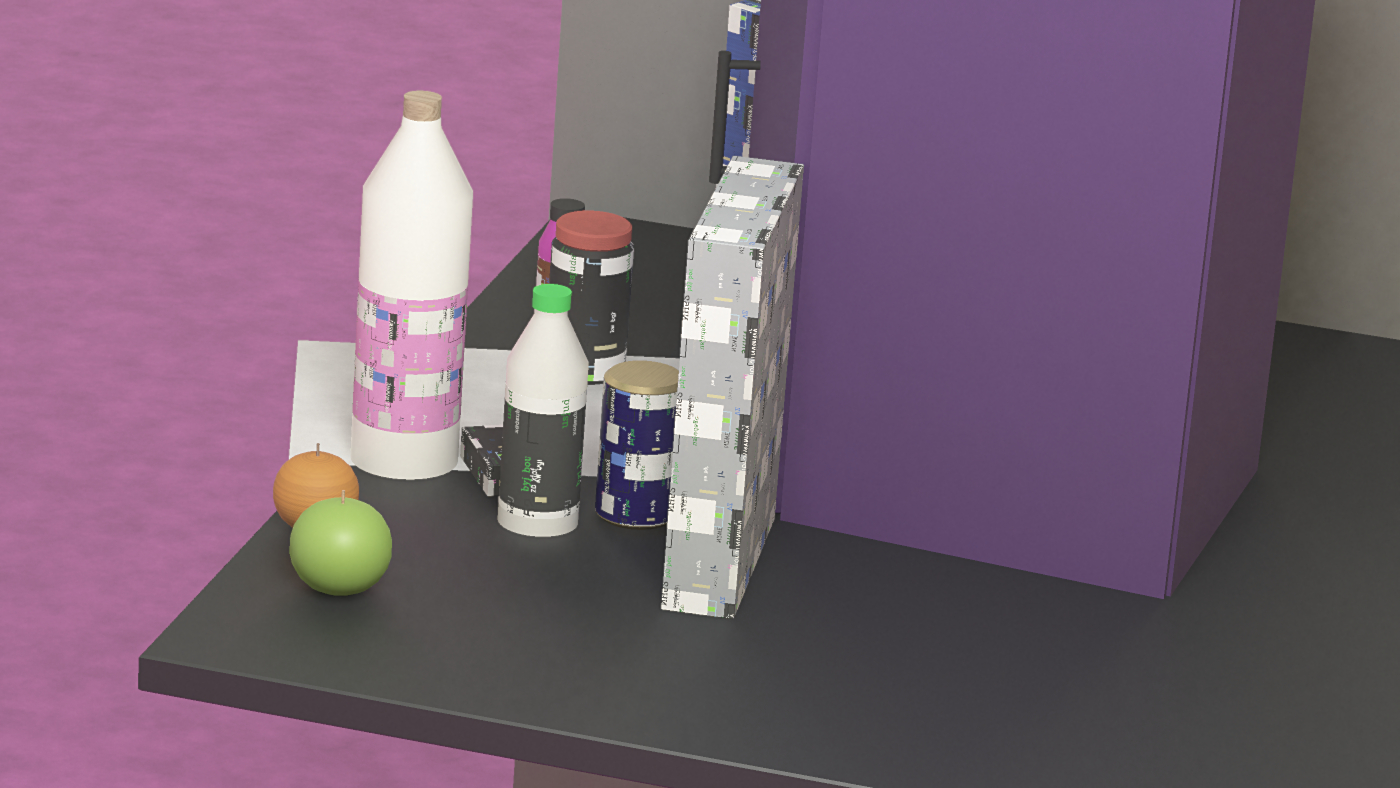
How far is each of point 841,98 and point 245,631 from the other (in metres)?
0.62

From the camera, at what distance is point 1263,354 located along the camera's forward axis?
3.93 m

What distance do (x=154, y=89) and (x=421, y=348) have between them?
12.003 feet

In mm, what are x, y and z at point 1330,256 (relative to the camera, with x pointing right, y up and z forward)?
(570, 124, 4312)

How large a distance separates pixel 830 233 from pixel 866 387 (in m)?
0.13

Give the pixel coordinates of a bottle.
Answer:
(544, 421)

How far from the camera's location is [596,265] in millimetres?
4030

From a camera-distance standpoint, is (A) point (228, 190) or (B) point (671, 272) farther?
(A) point (228, 190)

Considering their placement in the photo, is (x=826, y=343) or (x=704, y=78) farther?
(x=704, y=78)

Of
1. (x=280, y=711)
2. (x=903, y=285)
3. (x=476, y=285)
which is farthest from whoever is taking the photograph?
(x=476, y=285)

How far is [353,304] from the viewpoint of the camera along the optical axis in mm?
6591

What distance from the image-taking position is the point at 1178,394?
12.074 feet

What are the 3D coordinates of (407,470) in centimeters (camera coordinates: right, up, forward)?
(-23.6, -6.2, 385.4)

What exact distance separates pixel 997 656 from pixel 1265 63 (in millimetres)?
510

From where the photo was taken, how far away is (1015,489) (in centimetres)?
375.4

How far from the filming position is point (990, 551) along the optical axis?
12.399 ft

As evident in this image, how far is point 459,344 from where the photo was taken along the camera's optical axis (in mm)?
3842

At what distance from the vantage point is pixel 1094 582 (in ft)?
12.33

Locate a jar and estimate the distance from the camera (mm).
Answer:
[596, 283], 4036 mm
